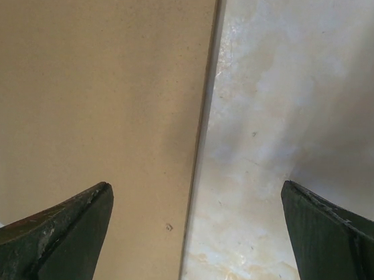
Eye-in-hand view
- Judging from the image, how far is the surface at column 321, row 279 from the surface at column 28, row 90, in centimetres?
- About 25.0 cm.
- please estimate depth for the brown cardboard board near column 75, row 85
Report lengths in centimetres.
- It's about 21.5 cm away.
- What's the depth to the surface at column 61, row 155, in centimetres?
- It's 25.1 cm away.
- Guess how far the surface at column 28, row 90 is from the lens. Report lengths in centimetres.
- Looks like 24.8 cm.
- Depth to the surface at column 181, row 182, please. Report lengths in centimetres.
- 18.8 cm, roughly.
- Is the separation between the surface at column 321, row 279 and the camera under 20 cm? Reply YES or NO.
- YES
